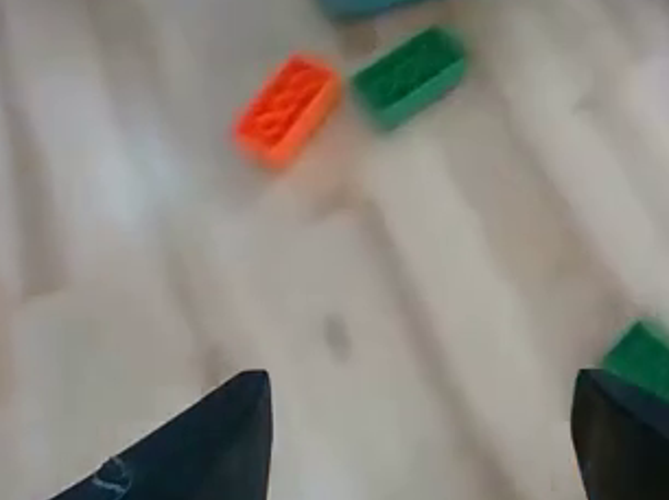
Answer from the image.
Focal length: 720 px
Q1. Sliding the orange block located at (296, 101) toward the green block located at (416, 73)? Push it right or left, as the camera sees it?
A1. right

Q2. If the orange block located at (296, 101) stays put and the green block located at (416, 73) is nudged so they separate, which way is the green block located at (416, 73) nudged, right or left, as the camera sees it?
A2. right

